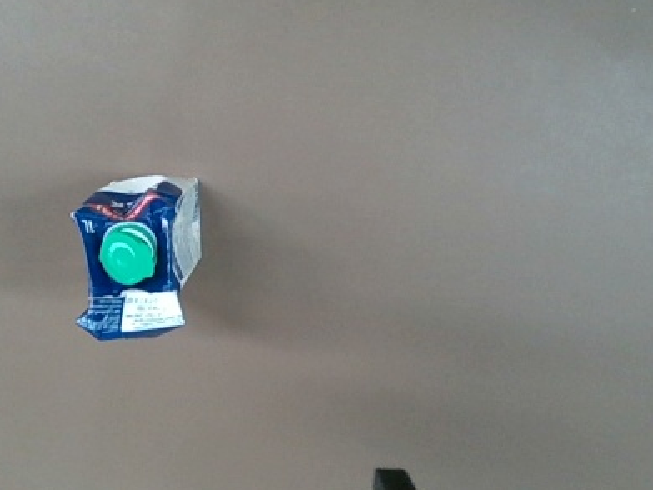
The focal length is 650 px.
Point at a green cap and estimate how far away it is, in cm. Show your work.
Location: (130, 247)
Edge pixels: (127, 222), (127, 285)
Apparent size = 285 - 222 = 63 px
Actual size ≈ 3.5 cm
Depth = focal length · actual size / apparent size = 650 · 3.5 / 63 = 36.1 cm
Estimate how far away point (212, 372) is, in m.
0.58
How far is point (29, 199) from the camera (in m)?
0.55
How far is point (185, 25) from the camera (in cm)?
52.1
